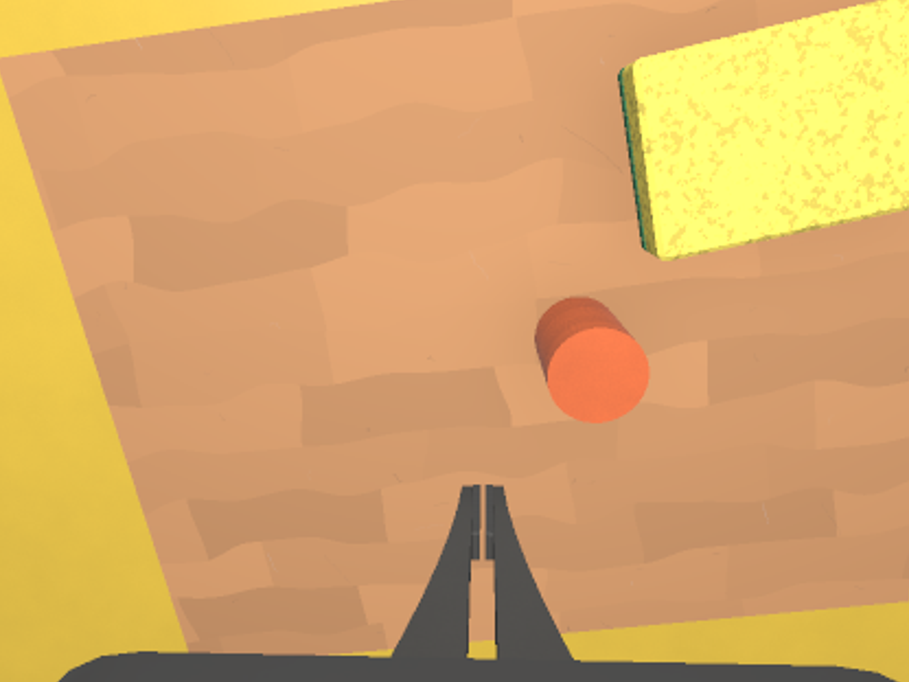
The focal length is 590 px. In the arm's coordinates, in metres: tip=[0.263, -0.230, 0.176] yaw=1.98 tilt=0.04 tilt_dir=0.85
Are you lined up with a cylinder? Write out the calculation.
Cylinder: pixel (590, 360)
Where the gripper would land: (479, 353)
Gap right in the picture ≈ 0.037 m
Gap up in the picture ≈ 0.013 m
Picture right, in the arm's axes = (cos(yaw), sin(yaw)) = (cos(1.98), sin(1.98)) = (-0.398, 0.917)
Picture up, in the arm's axes = (-sin(yaw), cos(yaw)) = (-0.917, -0.398)
Move = gap right × picture right + gap up × picture up = 0.037 × (-0.398, 0.917) + 0.013 × (-0.917, -0.398) = (-0.027, 0.029) m
New position = tip + move = (0.263, -0.230) + (-0.027, 0.029) = (0.236, -0.201) m
Distance to move = √((-0.027)² + 0.029²) = 0.040 m
Lined up (within 0.02 m)? 0.040 ≥ 0.02, so no
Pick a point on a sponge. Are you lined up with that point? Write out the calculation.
Sponge: pixel (798, 123)
Where the gripper would land: (479, 353)
Gap right in the picture ≈ 0.106 m
Gap up in the picture ≈ 0.089 m
Picture right, in the arm's axes = (cos(yaw), sin(yaw)) = (cos(1.98), sin(1.98)) = (-0.398, 0.917)
Picture up, in the arm's axes = (-sin(yaw), cos(yaw)) = (-0.917, -0.398)
Move = gap right × picture right + gap up × picture up = 0.106 × (-0.398, 0.917) + 0.089 × (-0.917, -0.398) = (-0.124, 0.062) m
New position = tip + move = (0.263, -0.230) + (-0.124, 0.062) = (0.139, -0.168) m
Distance to move = √((-0.124)² + 0.062²) = 0.139 m
Lined up (within 0.02 m)? 0.139 ≥ 0.02, so no
